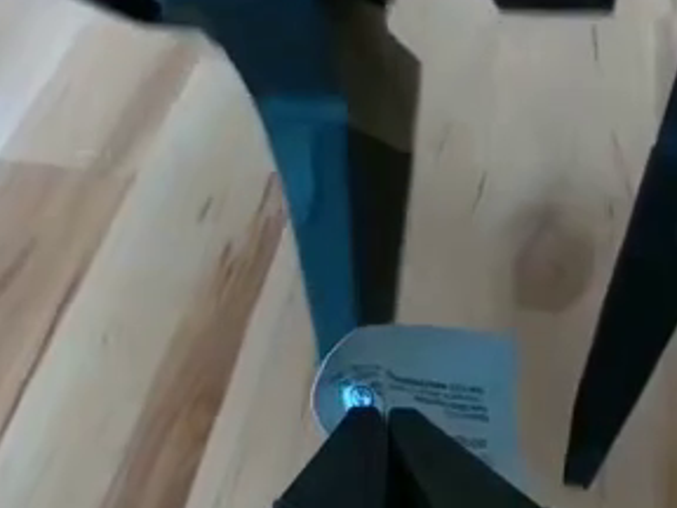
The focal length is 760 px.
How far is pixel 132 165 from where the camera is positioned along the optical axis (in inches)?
8.18

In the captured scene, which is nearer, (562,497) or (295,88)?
(295,88)

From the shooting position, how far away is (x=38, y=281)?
0.603 ft

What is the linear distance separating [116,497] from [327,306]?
0.063 meters

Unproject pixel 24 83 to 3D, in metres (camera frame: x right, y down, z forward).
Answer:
(-0.096, -0.051, 0.234)

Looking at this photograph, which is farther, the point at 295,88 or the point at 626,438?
the point at 626,438

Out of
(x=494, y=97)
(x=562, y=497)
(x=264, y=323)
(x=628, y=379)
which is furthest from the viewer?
(x=494, y=97)

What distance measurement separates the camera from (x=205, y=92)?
0.226 m

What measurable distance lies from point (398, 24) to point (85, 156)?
10.2 centimetres

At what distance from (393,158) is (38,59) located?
5.92 inches

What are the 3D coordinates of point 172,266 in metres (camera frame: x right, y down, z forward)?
(-0.040, 0.003, 0.184)

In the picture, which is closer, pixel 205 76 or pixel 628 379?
pixel 628 379

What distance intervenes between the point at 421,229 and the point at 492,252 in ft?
0.059

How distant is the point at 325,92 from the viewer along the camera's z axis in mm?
118

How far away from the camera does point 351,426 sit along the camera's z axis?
0.320 ft

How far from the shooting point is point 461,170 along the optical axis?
0.199 metres

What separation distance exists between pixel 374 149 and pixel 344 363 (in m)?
0.038

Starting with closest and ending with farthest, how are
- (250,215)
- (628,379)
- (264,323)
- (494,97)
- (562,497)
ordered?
(628,379) → (562,497) → (264,323) → (250,215) → (494,97)

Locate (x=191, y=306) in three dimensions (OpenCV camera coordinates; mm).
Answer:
(-34, 12, 176)

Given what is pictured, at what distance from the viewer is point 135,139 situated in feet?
0.704

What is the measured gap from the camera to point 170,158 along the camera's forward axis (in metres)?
0.209

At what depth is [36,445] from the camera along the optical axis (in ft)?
0.511

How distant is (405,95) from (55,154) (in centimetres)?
11.2
